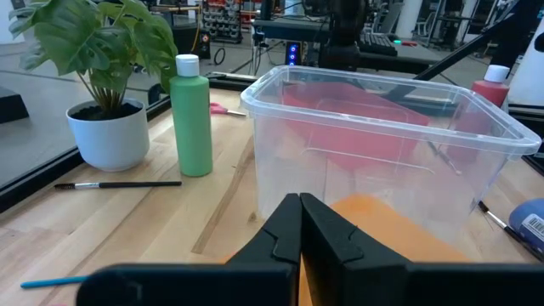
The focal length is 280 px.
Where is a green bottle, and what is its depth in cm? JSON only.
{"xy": [189, 85], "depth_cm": 33.6}
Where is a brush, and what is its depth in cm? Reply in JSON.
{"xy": [69, 186], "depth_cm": 35.9}
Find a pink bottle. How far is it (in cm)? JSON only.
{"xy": [490, 87], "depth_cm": 43.1}
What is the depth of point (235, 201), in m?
0.357
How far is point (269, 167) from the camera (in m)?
0.283
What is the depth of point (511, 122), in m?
0.247
